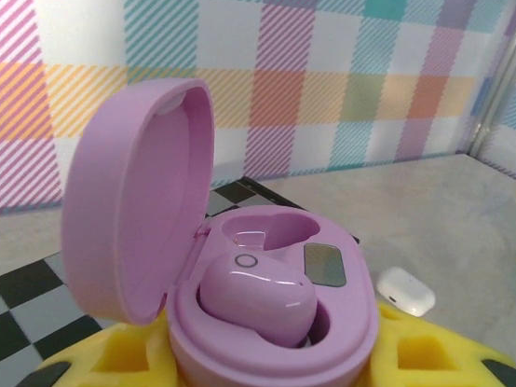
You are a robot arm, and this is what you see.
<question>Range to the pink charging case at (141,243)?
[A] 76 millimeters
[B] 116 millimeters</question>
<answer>A</answer>
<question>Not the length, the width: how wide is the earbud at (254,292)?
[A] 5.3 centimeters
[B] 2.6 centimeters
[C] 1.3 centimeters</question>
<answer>C</answer>
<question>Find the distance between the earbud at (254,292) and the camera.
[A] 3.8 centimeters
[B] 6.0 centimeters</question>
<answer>B</answer>
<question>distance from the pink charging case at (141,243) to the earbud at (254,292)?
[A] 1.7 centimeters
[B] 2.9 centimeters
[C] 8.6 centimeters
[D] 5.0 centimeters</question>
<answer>B</answer>
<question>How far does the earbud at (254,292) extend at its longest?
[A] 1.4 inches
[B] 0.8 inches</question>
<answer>B</answer>
